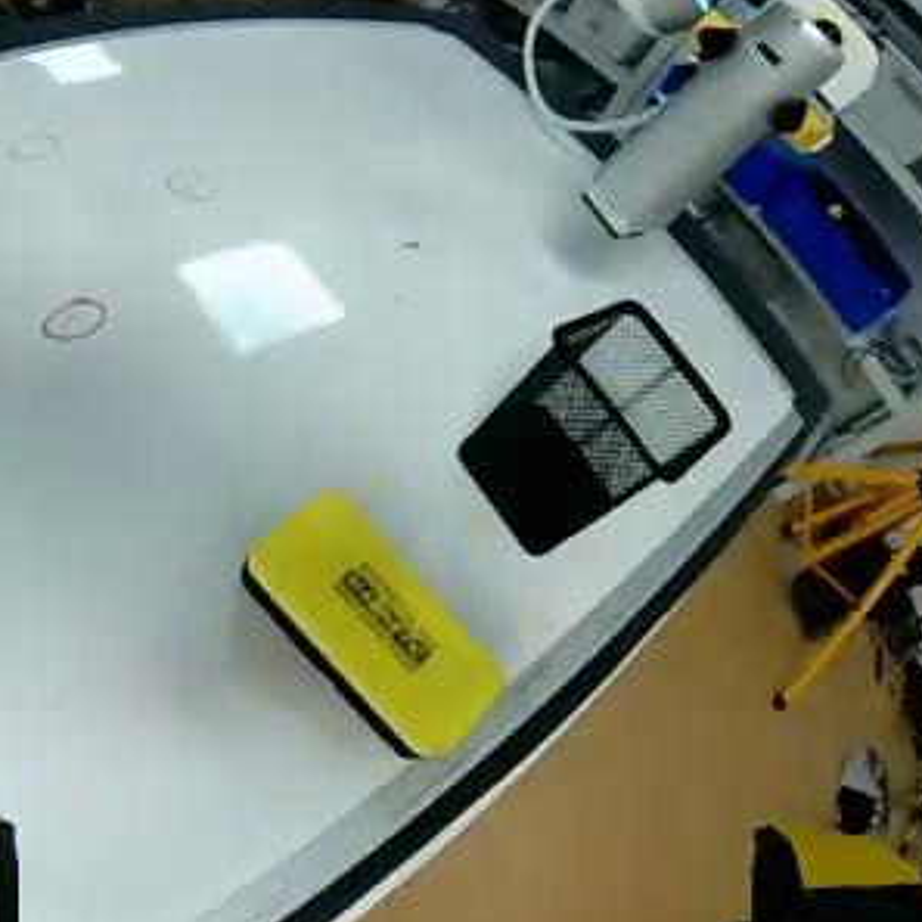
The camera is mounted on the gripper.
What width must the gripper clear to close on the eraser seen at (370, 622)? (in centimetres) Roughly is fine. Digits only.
5
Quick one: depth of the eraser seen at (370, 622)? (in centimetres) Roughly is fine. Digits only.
25
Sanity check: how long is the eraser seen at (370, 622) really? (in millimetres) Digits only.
111
